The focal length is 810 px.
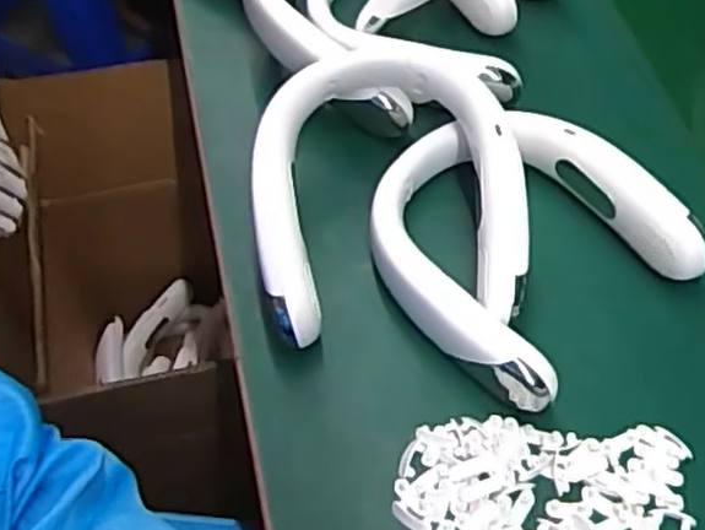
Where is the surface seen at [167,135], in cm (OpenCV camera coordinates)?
(-23.9, -16.7, 104.6)

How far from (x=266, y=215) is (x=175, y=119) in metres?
0.55

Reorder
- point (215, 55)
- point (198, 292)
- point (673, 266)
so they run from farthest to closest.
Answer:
1. point (198, 292)
2. point (215, 55)
3. point (673, 266)

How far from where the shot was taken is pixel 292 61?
1.982ft

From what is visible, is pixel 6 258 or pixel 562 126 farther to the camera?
pixel 6 258

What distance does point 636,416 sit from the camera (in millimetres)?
543

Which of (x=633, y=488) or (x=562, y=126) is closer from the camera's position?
(x=633, y=488)

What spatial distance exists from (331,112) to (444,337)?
0.24 meters

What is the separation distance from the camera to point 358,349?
56.7cm

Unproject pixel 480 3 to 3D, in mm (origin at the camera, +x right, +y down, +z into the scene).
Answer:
(110, -226, 698)

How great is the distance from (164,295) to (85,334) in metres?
0.14

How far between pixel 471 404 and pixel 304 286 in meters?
0.14

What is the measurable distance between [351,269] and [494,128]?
0.15 metres

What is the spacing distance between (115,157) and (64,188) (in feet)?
0.24

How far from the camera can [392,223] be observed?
0.57 metres

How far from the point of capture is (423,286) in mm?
543

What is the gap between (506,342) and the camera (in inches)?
20.32

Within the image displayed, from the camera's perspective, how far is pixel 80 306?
113.7cm

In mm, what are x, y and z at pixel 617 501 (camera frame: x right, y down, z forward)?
(167, 149, 509)

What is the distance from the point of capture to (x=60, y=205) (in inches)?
40.50

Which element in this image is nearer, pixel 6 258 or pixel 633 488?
pixel 633 488

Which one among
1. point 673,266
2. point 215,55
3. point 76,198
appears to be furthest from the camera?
point 76,198

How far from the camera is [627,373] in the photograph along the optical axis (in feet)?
1.84
